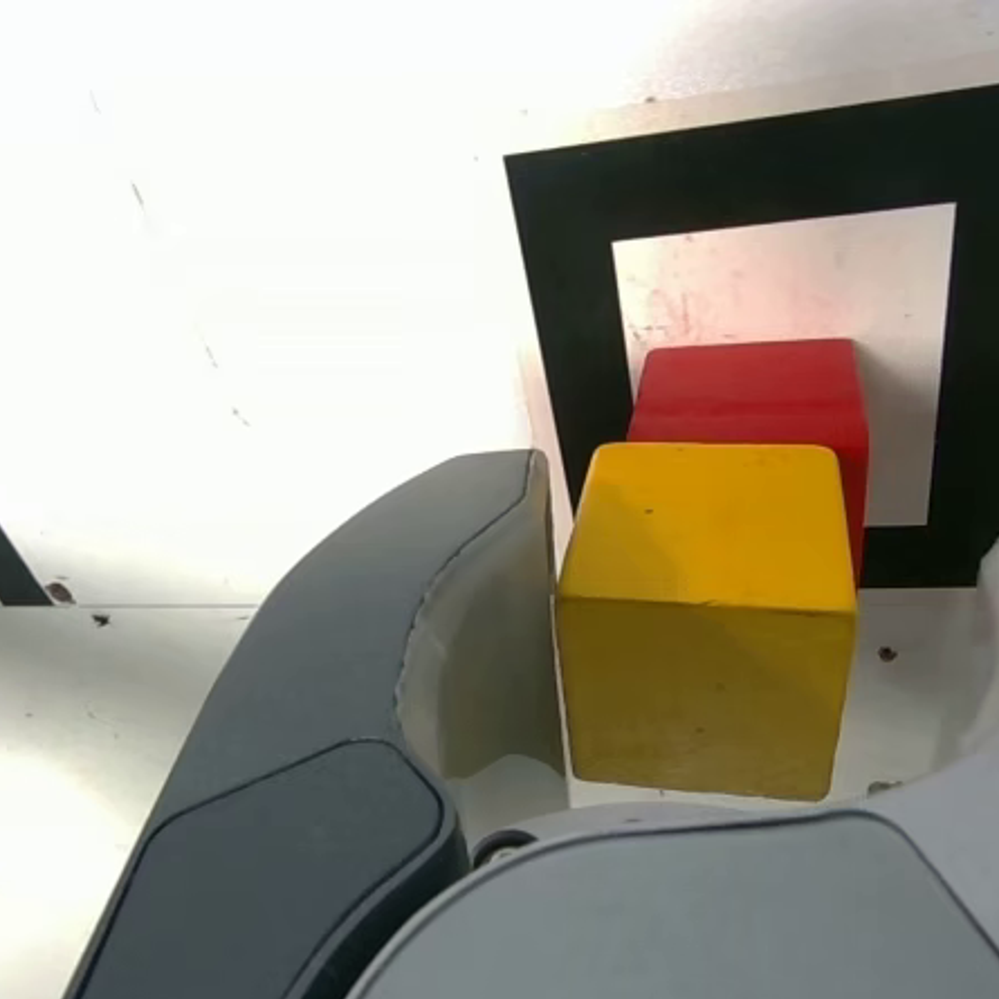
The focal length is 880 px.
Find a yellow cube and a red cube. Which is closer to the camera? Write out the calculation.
Yellow cube: pixel (672, 605), depth ≈ 11.3 cm
Red cube: pixel (773, 391), depth ≈ 15.8 cm
Compare the depths: 11.3 < 15.8
Answer: yellow cube
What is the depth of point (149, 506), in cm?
23.5
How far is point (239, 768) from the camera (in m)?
0.07
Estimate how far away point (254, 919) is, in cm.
6.2
